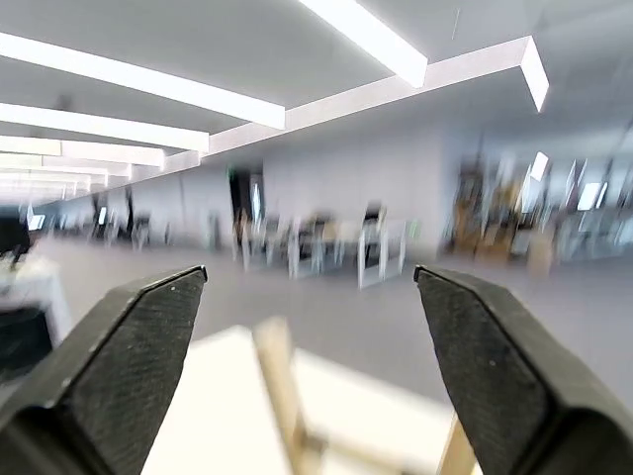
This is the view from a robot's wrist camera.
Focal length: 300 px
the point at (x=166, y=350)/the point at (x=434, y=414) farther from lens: the point at (x=434, y=414)
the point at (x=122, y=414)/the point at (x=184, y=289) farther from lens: the point at (x=184, y=289)
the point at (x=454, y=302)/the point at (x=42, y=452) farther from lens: the point at (x=454, y=302)
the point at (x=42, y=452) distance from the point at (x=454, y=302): 8.7cm
